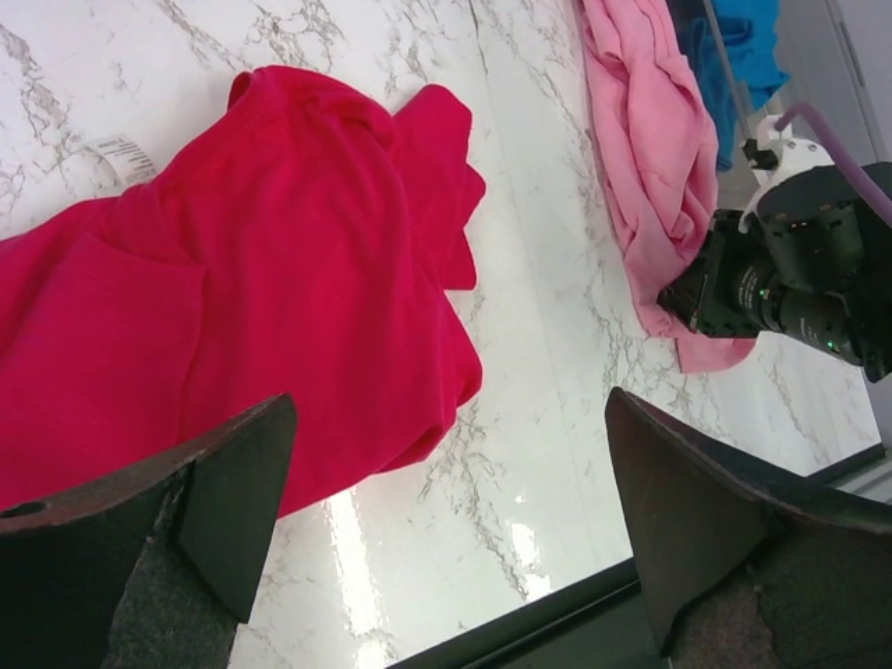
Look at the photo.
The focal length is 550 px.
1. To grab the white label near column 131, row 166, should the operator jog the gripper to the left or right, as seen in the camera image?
Left.
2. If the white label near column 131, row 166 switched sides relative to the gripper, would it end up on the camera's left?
No.
